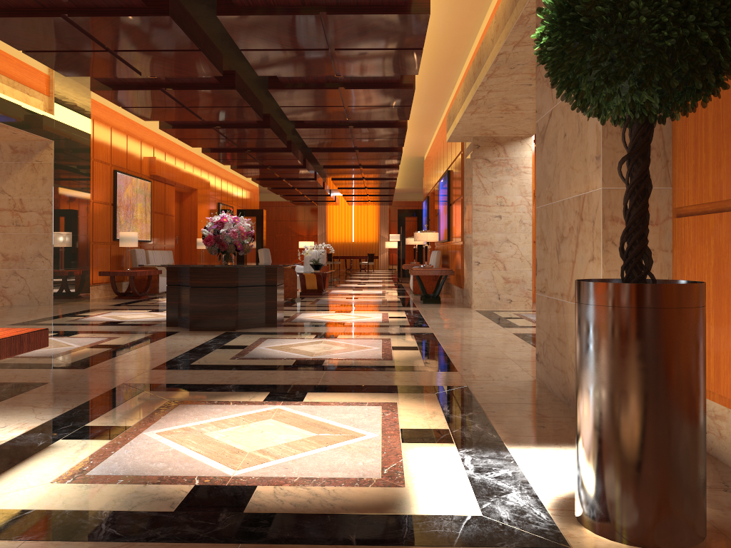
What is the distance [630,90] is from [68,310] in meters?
9.40

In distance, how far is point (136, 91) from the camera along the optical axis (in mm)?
9429

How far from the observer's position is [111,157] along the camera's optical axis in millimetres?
12909

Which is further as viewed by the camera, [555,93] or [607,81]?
[555,93]

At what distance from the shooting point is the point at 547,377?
13.5 feet

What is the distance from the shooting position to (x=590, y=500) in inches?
78.4

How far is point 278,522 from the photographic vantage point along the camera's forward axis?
205cm

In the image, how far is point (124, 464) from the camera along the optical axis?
2.61 metres

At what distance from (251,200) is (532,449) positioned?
24725mm

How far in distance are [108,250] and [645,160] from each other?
40.5ft

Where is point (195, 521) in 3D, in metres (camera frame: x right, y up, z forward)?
(-0.55, -0.89, 2.06)

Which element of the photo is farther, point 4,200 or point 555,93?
point 4,200

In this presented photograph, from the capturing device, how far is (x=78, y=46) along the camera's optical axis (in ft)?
24.2

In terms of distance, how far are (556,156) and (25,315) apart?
7.81 meters

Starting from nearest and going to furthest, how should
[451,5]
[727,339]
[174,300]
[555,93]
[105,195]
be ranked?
[727,339]
[555,93]
[174,300]
[451,5]
[105,195]

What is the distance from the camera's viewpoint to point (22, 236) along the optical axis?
1054 cm

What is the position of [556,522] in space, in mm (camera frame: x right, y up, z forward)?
(620, -890, 2053)

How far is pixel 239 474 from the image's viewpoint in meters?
2.49

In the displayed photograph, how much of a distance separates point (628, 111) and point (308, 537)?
1.67 m

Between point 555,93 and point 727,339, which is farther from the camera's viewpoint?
point 555,93

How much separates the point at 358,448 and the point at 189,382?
1.86 m

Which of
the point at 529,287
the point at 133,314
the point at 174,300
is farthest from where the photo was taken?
the point at 529,287

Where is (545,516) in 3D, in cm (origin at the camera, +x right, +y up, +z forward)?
(60, -89, 210)
